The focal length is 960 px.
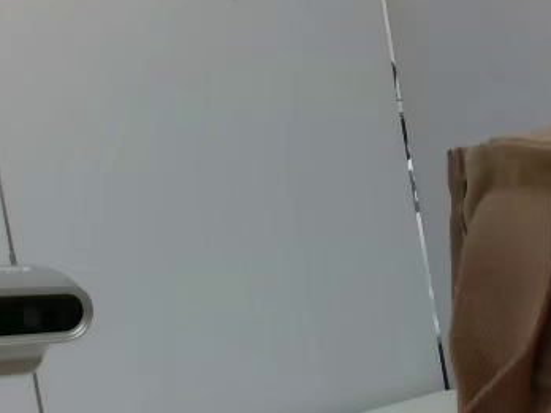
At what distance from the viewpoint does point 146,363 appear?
89.7cm

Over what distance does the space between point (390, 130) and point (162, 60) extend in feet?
0.802

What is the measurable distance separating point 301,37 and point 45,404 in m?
0.428

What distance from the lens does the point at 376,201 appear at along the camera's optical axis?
980mm

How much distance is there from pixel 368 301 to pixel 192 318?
0.185 meters

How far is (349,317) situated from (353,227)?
0.302ft

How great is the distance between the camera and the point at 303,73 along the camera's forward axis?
95.7cm

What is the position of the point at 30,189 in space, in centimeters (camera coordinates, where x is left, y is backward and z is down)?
(21.9, -86.5, -1.5)

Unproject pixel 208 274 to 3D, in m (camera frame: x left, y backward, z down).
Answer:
(0.065, -0.919, 0.066)

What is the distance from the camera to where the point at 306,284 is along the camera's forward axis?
3.124 ft

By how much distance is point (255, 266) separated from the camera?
0.935 m

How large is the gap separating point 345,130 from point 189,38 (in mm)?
181

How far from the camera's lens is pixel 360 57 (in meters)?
0.978

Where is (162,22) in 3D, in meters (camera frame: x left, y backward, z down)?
(0.106, -0.909, -0.172)

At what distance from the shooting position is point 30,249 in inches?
34.03

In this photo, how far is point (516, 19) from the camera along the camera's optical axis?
826mm

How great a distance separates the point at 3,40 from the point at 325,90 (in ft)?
1.012

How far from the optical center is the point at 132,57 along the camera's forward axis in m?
0.898

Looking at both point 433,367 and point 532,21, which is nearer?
point 532,21
